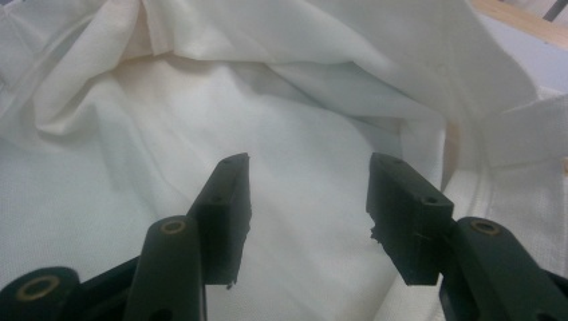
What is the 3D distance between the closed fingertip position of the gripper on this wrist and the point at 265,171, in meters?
0.066

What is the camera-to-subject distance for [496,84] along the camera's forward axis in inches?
4.91

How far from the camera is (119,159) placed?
0.517 feet

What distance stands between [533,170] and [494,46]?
0.174 ft

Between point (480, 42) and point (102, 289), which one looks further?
point (480, 42)

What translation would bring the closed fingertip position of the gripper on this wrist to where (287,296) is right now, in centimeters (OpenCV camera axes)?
(-0.7, 5.9, 2.8)

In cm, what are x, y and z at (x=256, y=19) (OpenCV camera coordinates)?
(-1.7, -9.1, 18.8)

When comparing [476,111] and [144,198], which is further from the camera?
[144,198]

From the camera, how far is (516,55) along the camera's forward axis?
0.897 ft

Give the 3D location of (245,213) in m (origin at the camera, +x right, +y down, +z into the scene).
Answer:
(-0.012, 0.017, 0.093)

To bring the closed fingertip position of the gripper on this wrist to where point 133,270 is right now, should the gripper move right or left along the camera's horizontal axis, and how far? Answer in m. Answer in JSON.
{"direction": "left", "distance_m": 0.043}

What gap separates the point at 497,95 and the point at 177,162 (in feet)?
0.551

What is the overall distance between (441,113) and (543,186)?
0.195 feet

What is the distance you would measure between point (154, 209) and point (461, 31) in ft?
0.569

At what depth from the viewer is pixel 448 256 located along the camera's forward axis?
0.069 metres

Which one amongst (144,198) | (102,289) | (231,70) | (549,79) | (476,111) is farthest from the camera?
(549,79)

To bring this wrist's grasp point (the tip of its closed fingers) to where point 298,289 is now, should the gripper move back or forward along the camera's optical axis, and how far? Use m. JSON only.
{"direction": "forward", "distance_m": 0.030}

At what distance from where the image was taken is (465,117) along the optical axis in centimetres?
14.3

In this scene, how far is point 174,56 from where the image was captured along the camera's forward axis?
22.6 cm

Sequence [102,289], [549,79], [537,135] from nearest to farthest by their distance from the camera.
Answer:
[102,289] → [537,135] → [549,79]

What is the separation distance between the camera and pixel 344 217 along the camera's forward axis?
163 millimetres

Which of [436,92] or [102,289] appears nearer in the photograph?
[102,289]

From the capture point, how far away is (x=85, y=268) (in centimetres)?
14.5

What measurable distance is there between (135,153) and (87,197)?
0.042 meters

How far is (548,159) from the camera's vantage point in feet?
0.358

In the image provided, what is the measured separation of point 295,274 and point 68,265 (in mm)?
115

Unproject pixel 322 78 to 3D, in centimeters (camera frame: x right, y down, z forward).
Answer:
(2.5, -5.4, 19.1)
